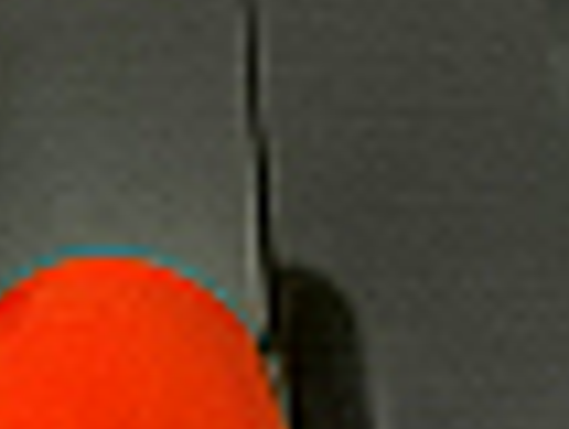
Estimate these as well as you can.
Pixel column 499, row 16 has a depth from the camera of 42cm.
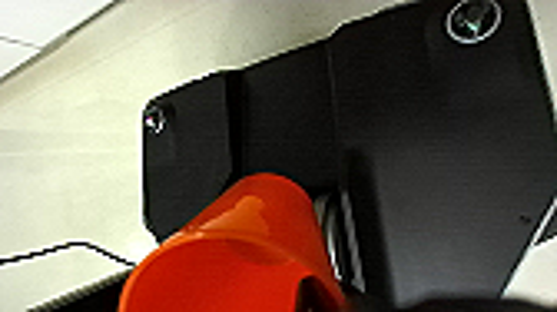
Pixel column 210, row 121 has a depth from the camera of 54cm.
